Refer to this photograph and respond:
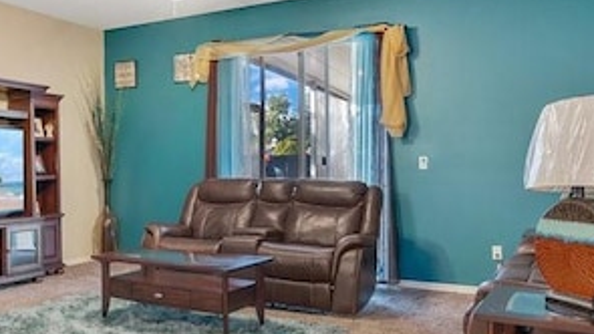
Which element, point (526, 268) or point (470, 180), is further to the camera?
point (470, 180)

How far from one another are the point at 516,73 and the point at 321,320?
2.52m

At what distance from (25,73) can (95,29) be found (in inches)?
46.6

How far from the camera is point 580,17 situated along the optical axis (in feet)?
16.1

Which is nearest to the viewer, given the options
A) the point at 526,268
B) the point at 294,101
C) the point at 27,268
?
the point at 526,268

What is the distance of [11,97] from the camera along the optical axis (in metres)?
5.26

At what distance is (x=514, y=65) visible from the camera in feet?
16.7

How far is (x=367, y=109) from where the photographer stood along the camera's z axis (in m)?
5.43

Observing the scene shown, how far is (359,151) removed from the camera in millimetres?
5480

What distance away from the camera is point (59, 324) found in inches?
143

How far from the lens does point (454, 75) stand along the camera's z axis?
5.25 metres

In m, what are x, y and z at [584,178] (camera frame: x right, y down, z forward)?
(0.94, 0.04, 2.23)

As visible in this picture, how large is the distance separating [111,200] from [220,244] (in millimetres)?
2572

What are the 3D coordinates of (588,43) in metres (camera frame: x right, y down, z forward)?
(2.08, -0.90, 4.89)

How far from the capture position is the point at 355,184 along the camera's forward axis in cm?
495

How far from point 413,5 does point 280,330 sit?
306cm

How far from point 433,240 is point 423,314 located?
108 cm

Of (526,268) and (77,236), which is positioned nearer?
(526,268)

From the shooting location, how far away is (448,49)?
5263 mm

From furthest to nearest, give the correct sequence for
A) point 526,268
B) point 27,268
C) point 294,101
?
point 294,101 > point 27,268 > point 526,268

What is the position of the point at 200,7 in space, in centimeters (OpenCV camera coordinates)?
(-96, -157, 588)

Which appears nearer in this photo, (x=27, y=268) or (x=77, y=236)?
(x=27, y=268)

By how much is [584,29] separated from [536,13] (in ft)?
1.14
